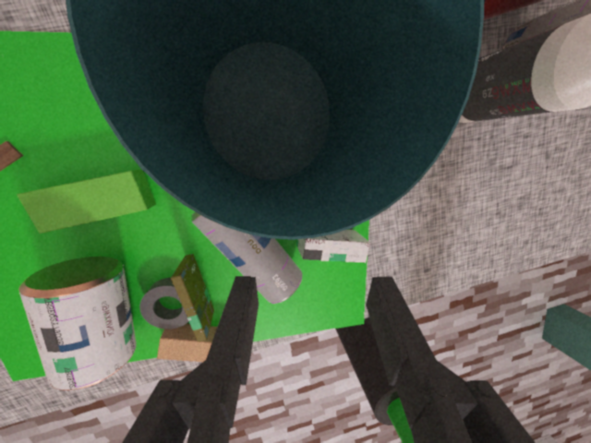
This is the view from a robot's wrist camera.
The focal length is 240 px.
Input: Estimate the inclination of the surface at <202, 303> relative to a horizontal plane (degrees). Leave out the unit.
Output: 90
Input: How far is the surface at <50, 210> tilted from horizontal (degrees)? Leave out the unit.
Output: 0
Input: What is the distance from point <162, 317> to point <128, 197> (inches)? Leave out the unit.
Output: 5.8
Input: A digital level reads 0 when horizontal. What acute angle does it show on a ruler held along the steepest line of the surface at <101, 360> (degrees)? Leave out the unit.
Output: 40
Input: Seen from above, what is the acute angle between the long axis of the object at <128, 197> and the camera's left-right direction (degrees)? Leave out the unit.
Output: 11
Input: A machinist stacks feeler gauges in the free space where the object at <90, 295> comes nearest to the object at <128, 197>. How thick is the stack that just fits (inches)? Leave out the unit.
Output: 1.3
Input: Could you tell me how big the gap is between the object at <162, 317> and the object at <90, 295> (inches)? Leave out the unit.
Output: 0.3
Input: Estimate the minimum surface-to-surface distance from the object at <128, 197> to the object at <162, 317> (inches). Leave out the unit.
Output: 3.5
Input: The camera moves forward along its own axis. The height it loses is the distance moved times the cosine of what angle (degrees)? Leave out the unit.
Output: 20
